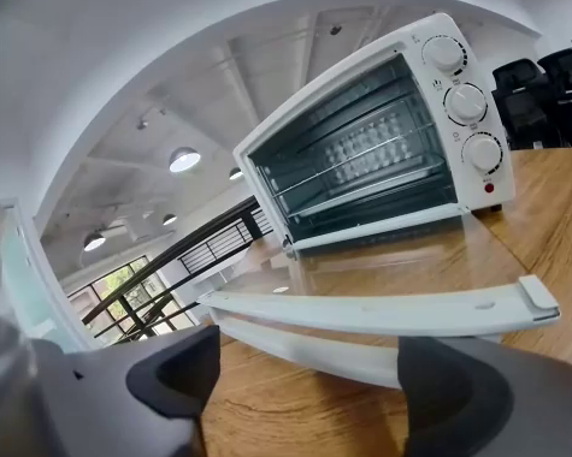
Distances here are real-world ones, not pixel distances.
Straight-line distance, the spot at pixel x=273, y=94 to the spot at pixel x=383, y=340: 556.6 cm.
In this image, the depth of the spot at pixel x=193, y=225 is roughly 619.6 cm.
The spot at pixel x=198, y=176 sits 597.1 cm from the camera.
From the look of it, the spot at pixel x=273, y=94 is 430.8 cm from the camera.
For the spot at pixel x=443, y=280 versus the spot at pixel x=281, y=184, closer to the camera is the spot at pixel x=443, y=280.
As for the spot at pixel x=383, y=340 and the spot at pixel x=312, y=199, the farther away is the spot at pixel x=312, y=199.
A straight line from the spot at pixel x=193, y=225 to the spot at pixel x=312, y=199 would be 672.6 cm long.
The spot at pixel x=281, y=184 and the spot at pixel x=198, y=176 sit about 656.2 cm from each other.
